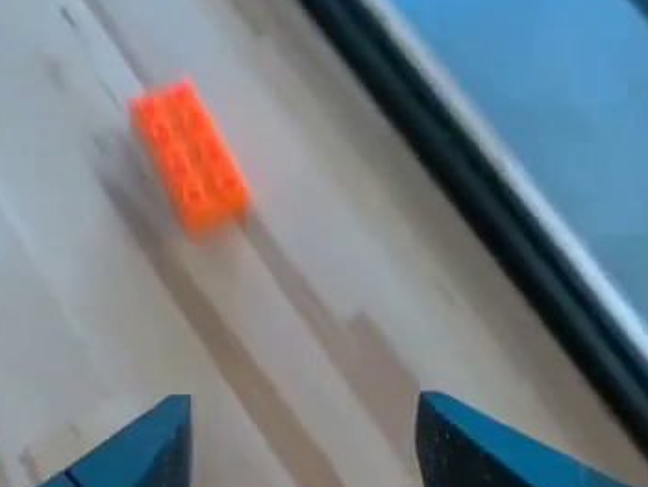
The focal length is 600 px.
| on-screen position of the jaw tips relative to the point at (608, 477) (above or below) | above |
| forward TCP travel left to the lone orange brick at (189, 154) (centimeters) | 17.9 |
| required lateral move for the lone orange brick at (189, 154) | left |
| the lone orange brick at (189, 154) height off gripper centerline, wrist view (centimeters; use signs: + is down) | -2.8 |
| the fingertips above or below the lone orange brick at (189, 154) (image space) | below |
